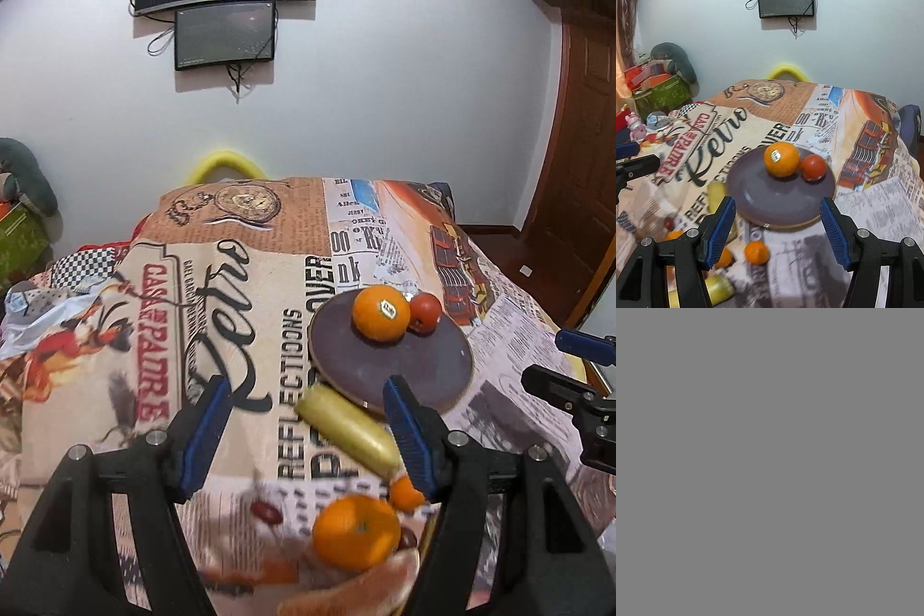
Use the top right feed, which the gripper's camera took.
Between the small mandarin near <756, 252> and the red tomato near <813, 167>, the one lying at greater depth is the red tomato.
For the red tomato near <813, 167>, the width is 1.9 inches.
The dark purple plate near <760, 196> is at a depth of 11.1 inches.
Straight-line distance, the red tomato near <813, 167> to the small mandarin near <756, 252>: 6.6 inches.
